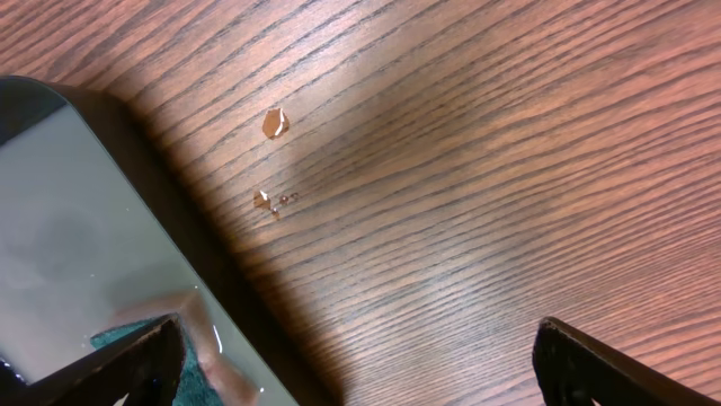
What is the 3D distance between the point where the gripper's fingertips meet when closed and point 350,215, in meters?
0.107

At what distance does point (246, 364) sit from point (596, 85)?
9.88 inches

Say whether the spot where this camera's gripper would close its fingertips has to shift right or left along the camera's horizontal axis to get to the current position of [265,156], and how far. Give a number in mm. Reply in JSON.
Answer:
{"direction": "left", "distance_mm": 47}

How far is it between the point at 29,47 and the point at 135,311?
0.489 feet

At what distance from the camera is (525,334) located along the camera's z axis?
22.3cm

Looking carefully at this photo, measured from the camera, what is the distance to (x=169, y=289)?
213mm

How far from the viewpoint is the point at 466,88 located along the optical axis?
175 mm

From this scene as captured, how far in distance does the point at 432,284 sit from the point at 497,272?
0.124 ft

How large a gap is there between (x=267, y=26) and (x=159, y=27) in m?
0.051

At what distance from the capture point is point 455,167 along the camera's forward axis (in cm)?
18.8

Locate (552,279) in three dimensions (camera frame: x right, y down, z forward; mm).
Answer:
(112, 45, 209)

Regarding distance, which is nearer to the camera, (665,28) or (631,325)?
(665,28)

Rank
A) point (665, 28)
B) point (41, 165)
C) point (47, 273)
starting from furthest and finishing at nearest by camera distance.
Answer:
point (47, 273), point (41, 165), point (665, 28)

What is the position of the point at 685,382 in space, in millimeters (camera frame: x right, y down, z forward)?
(210, 116, 233)

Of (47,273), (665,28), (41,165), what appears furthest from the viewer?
(47,273)

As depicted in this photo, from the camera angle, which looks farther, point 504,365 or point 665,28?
point 504,365

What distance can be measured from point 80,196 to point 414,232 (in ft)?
0.595

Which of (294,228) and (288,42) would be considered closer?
(288,42)

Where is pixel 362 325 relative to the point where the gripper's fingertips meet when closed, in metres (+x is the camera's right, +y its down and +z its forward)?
(0.003, 0.040, 0.127)

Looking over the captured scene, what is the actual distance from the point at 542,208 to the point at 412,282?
0.081 meters

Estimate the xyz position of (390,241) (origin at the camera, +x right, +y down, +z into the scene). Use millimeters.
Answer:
(18, 22, 203)

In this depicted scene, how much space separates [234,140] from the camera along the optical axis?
0.610ft

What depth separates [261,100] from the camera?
0.179 m

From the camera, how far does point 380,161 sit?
18.8 cm

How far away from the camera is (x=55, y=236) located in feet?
0.666

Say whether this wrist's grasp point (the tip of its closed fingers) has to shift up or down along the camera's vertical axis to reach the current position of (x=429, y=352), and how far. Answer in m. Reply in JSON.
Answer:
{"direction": "down", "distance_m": 0.059}

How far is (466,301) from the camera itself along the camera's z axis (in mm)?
215
